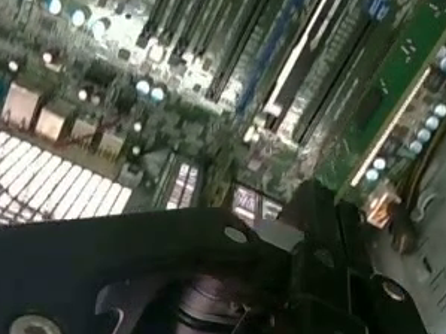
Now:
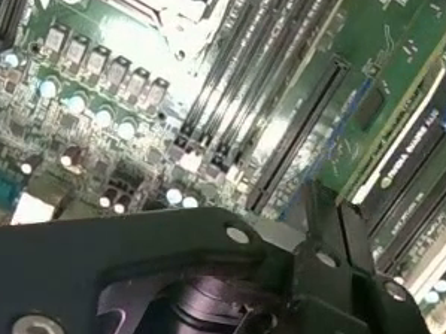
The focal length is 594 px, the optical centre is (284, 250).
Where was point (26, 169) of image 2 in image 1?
[13, 66]
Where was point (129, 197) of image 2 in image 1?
[104, 92]
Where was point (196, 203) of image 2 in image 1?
[162, 94]
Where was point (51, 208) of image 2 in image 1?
[35, 99]
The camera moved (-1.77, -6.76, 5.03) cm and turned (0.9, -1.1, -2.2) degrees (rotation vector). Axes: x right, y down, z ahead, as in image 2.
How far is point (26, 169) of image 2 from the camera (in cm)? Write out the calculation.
In image 1: (13, 66)
Lens distortion: small
Corrected for the turn = (13, 66) rotated by (-0.9, 1.1, 2.2) degrees = (35, 68)
Shift in y = 68 − 169 = -101 px
Pixels from centre = 68 − 250 = -182 px
Depth = (focal length × move down − pixels from centre × move ahead) / shift = (594 × (-6.76) − (-182) × 5.03) / (-101) = (-4015.44 − (-915.46)) / (-101) = -3099.98 / (-101) = 30.7 cm
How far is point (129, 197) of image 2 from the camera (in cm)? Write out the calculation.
In image 1: (104, 92)
Lens distortion: small
Corrected for the turn = (104, 92) rotated by (-0.9, 1.1, 2.2) degrees = (123, 96)
Shift in y = 96 − 197 = -101 px
Pixels from centre = 96 − 250 = -154 px
Depth = (focal length × move down − pixels from centre × move ahead) / shift = (594 × (-6.76) − (-154) × 5.03) / (-101) = (-4015.44 − (-774.62)) / (-101) = -3240.82 / (-101) = 32.1 cm
